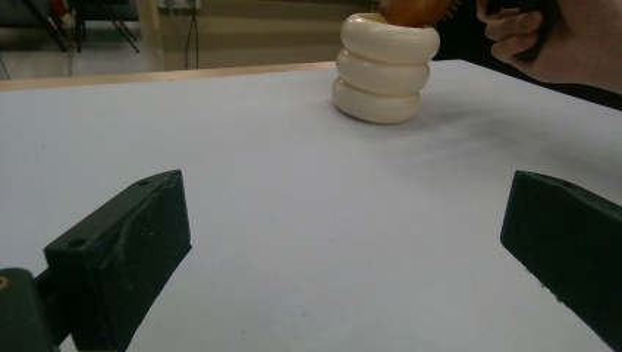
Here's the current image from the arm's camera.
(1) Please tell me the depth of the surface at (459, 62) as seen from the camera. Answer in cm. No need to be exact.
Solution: 64 cm
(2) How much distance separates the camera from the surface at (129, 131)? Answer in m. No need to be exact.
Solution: 0.28 m
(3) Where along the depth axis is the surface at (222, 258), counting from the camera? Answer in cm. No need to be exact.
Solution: 18 cm
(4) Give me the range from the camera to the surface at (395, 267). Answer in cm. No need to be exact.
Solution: 19 cm
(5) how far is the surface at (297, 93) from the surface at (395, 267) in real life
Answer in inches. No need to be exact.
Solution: 11 in
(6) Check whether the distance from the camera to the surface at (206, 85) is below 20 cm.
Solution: no
